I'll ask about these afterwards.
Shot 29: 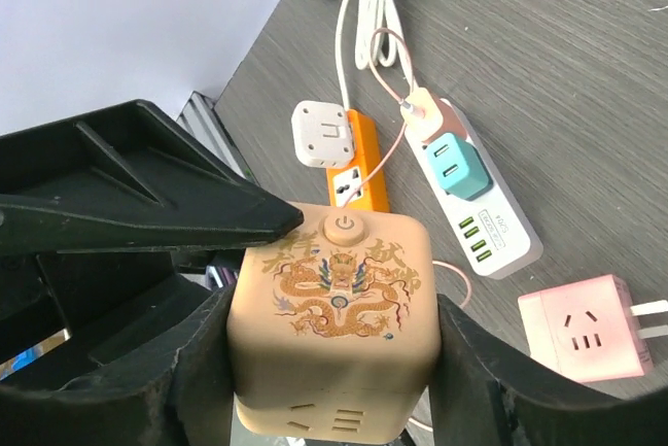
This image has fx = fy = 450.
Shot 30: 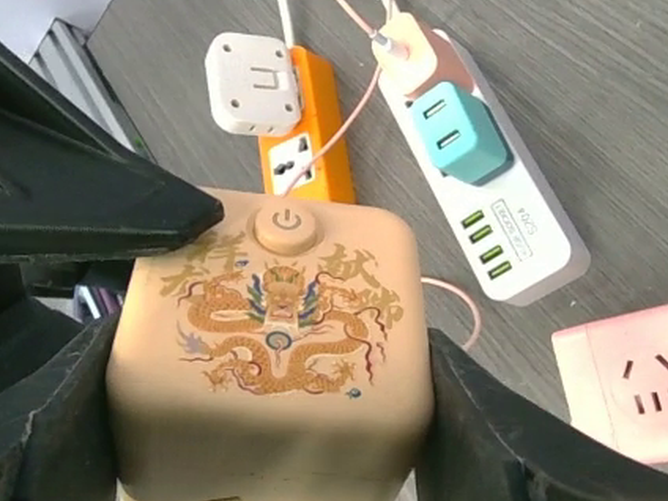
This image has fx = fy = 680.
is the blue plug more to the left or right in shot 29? right
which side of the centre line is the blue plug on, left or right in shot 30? right
